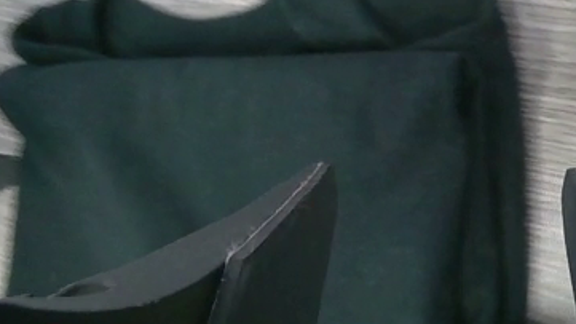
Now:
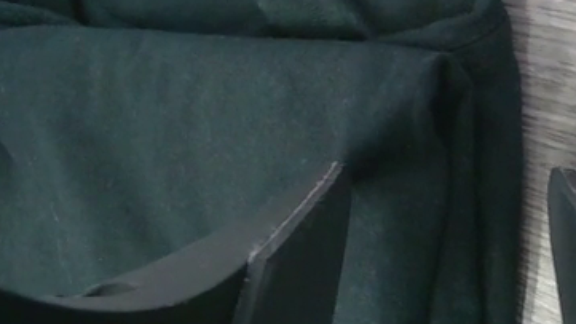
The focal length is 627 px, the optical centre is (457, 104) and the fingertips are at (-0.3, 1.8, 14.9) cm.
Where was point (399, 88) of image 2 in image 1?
[425, 83]
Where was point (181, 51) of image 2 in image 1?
[225, 72]
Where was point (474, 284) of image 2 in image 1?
[493, 235]
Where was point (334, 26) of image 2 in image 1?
[361, 40]
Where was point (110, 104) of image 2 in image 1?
[157, 123]
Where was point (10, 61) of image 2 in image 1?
[56, 94]
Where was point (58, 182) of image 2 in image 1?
[107, 197]
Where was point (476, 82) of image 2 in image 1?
[485, 74]
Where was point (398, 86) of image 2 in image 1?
[424, 82]
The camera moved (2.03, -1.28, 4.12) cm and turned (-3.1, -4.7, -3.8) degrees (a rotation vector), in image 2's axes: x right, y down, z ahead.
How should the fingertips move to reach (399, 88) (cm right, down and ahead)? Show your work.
Match in image 1: (425, 83)
Lens distortion: small
With the camera's turn undone = (425, 83) rotated by (3.1, 4.7, 3.8) degrees = (479, 49)
Parallax in x = 479 − 399 = 80 px
Pixels from centre = 479 − 457 = 22 px
Depth = (focal length × move right − pixels from centre × move ahead) ÷ parallax = (627 × 2.03 − 22 × 4.12) ÷ 80 = (1272.81 − 90.64) ÷ 80 = 1182.17 ÷ 80 = 14.8 cm
Right of the camera = (x − centre x) × depth ÷ focal length = (399 − 457) × 14.8 ÷ 627 = -1.4 cm
Down from the camera = (y − centre y) × depth ÷ focal length = (88 − 104) × 14.8 ÷ 627 = -0.4 cm
From the fingertips = (right, down, depth) − fingertips = (-1.4, -0.4, 14.8) − (-0.3, 1.8, 14.9) = (-1.1, -2.2, -0.1) cm
Between the fingers? no
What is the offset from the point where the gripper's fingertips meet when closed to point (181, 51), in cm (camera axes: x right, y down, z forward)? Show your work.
Match in image 1: (225, 72)
Lens distortion: small
With the camera's turn undone = (225, 72) rotated by (3.1, 4.7, 3.8) degrees = (285, 26)
Parallax in x = 285 − 181 = 104 px
Pixels from centre = 285 − 457 = -172 px
Depth = (focal length × move right − pixels from centre × move ahead) ÷ parallax = (627 × 2.03 − (-172) × 4.12) ÷ 104 = (1272.81 − (-708.64)) ÷ 104 = 1981.45 ÷ 104 = 19.1 cm
Right of the camera = (x − centre x) × depth ÷ focal length = (181 − 457) × 19.1 ÷ 627 = -8.4 cm
Down from the camera = (y − centre y) × depth ÷ focal length = (51 − 104) × 19.1 ÷ 627 = -1.6 cm
From the fingertips = (right, down, depth) − fingertips = (-8.4, -1.6, 19.1) − (-0.3, 1.8, 14.9) = (-8.1, -3.4, 4.2) cm
Between the fingers? no
